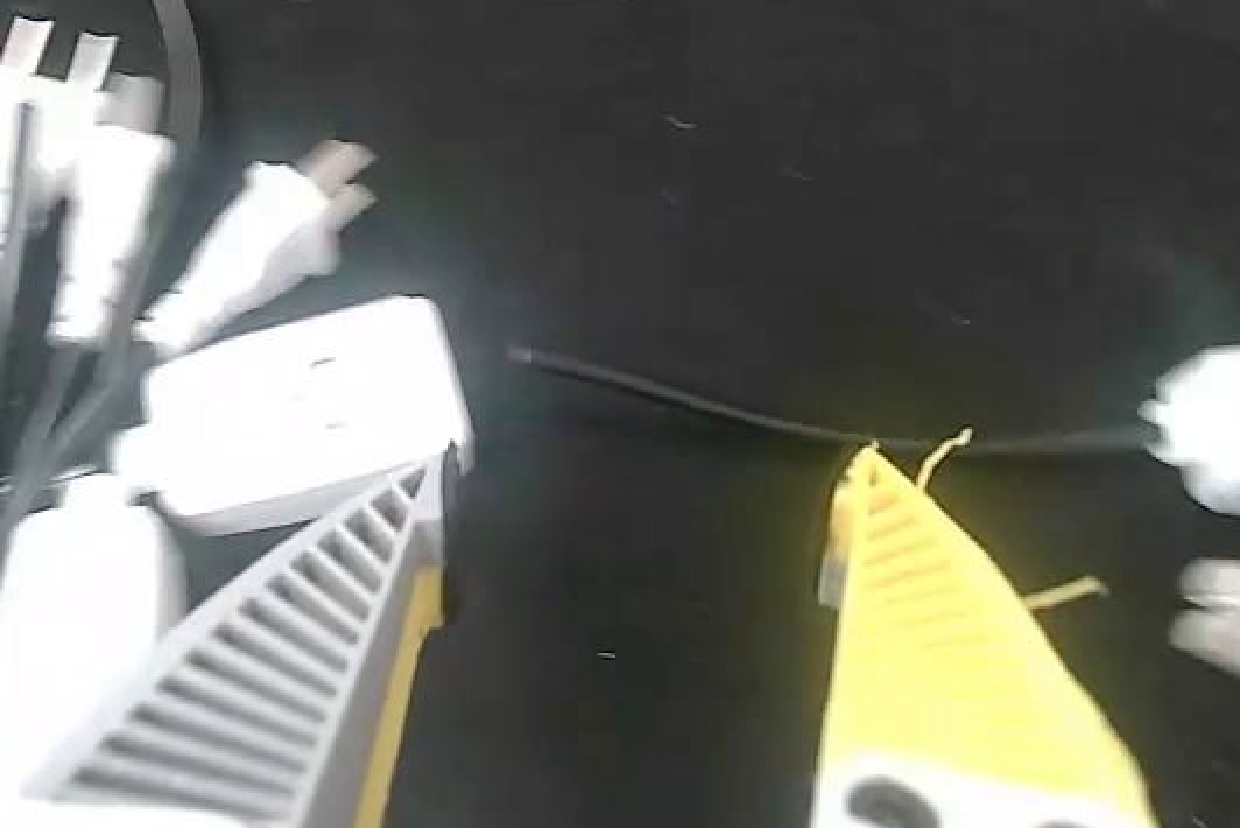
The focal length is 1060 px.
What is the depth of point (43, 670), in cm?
14.8
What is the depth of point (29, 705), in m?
0.15
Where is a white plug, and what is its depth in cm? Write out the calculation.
Location: (276, 239)
Edge pixels: (219, 219), (301, 277)
Apparent size = sqrt((301 - 219)^2 + (277 - 219)^2) = 100 px
Actual size: about 1.9 cm
Depth = focal length * actual size / apparent size = 1060 * 1.9 / 100 = 20.1 cm
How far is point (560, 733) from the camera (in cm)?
18.0
